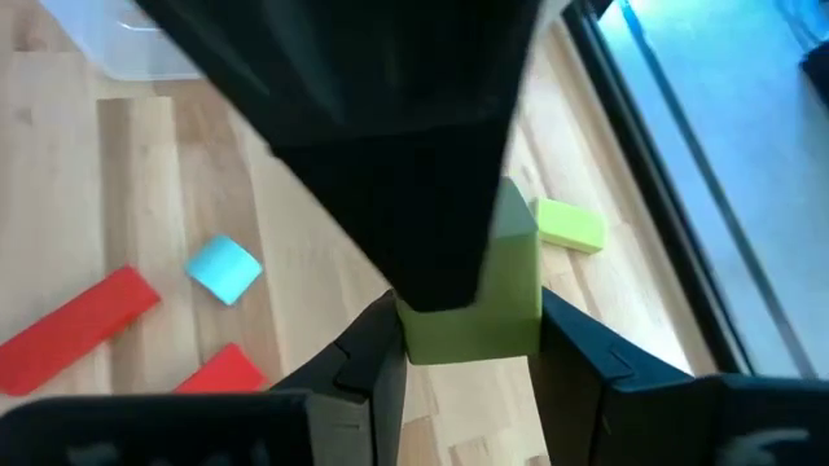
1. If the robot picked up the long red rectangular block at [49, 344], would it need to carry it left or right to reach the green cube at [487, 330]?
right
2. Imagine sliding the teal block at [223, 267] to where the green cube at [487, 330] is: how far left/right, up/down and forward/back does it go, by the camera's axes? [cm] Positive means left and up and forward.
(-13.1, -0.1, -15.8)
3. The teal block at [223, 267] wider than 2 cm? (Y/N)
Y
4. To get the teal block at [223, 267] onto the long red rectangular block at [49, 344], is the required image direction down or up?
down
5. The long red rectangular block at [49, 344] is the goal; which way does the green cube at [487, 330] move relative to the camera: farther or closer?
farther
